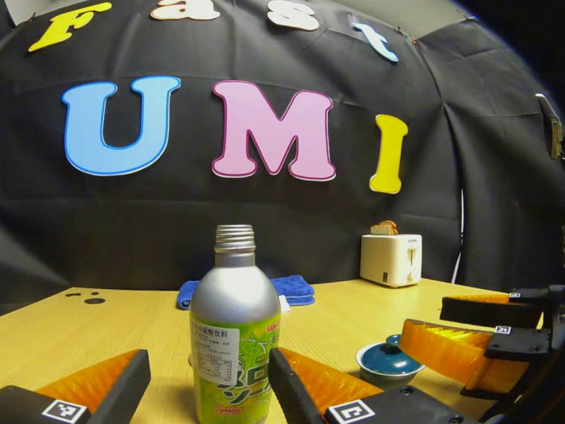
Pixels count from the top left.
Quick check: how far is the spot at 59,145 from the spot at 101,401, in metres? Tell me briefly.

Around 0.530 m.

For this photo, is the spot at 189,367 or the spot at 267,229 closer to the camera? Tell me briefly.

Looks like the spot at 189,367.

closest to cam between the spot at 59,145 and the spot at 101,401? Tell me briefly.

The spot at 101,401, I think.

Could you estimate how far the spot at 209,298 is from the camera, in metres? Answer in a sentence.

The spot at 209,298 sits about 0.107 m away.

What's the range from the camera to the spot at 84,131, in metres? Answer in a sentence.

I'd say 0.361 m.

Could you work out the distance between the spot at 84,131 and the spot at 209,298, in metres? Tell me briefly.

Just about 0.483 m.

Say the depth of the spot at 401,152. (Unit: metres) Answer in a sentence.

The camera is 0.676 m from the spot at 401,152.

